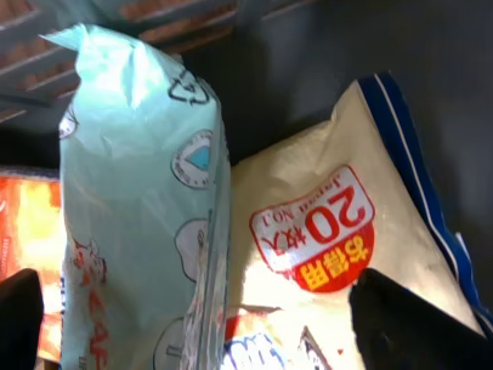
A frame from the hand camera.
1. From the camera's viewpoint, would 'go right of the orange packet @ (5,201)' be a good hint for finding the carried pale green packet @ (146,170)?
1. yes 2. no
1
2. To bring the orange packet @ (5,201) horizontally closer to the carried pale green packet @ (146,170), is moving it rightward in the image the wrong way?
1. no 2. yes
1
